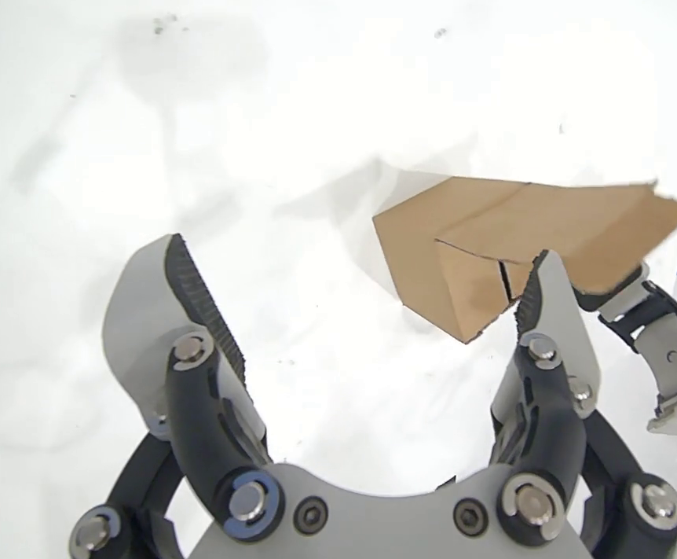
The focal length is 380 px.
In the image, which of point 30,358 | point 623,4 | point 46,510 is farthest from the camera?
point 623,4

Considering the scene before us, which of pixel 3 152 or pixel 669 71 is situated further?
pixel 669 71

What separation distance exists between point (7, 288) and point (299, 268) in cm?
15.8

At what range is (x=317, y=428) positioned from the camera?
12.80 inches

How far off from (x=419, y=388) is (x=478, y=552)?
0.32m

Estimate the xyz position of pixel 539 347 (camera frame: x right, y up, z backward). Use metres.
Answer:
(0.046, -0.016, -0.083)

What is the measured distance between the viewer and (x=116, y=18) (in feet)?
0.61

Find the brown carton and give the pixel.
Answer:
[528, 222]

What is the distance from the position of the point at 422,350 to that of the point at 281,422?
0.443 feet

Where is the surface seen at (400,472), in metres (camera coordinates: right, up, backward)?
(0.063, -0.196, -0.388)

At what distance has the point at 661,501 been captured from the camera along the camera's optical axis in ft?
0.21

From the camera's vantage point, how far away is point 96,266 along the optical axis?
0.22 m

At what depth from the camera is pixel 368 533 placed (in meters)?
0.06

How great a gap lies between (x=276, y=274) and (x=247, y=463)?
197 mm

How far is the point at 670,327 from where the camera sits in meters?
0.24

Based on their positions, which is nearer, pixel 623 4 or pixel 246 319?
pixel 246 319

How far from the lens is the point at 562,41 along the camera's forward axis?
287mm

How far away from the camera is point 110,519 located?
0.256ft
